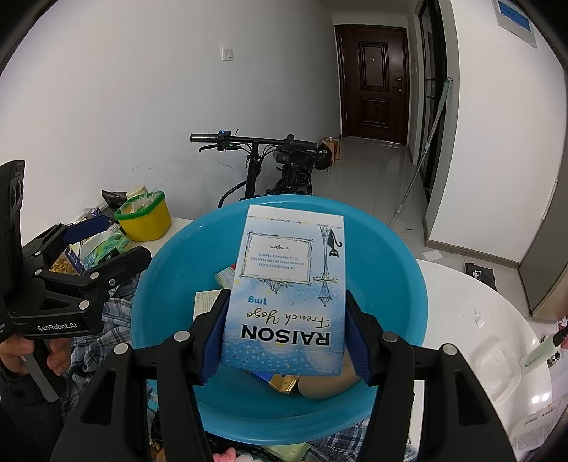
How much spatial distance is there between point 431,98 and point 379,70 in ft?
4.878

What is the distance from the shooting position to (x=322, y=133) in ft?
8.852

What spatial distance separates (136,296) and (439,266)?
48.2 centimetres

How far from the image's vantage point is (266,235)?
0.114m

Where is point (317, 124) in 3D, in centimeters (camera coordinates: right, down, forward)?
(42.9, -141.0, 244.1)

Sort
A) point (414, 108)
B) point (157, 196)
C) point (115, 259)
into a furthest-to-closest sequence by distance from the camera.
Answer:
point (414, 108) > point (157, 196) > point (115, 259)

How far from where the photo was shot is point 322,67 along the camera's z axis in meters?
2.190

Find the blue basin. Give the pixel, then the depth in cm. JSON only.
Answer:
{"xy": [401, 270], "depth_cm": 22.6}

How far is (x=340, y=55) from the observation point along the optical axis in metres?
2.627

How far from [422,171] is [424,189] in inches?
11.89

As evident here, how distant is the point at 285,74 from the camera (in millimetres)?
1480

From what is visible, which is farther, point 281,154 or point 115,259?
point 281,154

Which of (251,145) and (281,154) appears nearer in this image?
(251,145)

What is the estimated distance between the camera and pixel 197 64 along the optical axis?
29.65 inches

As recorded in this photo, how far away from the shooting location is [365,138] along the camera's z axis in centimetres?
346.6

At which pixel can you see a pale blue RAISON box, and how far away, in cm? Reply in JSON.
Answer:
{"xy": [284, 295], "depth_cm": 9.9}

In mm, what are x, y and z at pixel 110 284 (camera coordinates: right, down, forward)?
(-109, 30, 104)

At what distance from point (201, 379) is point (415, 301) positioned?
0.673ft

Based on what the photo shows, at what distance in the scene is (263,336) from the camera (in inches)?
3.54
